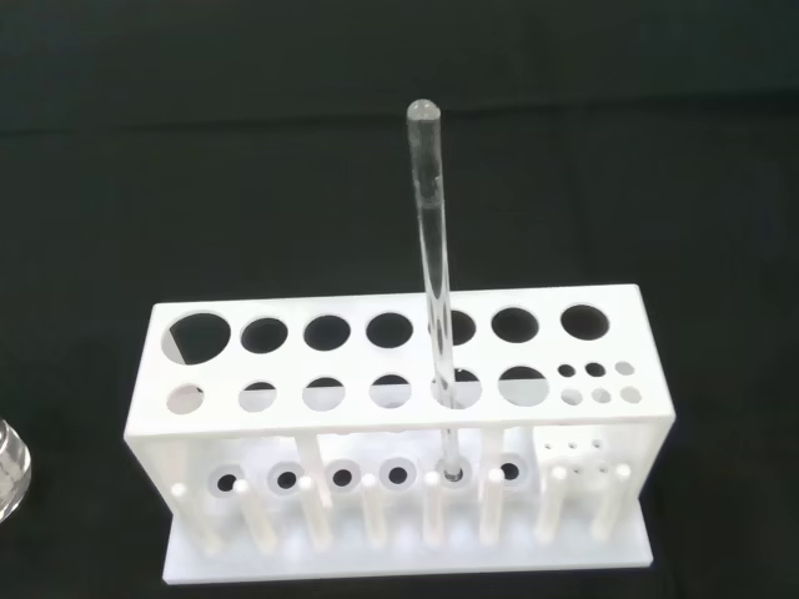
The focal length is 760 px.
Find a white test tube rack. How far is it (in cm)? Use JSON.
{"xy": [287, 479], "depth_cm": 39.6}
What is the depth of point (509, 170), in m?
0.534
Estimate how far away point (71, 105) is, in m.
0.598
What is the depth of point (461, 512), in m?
0.375
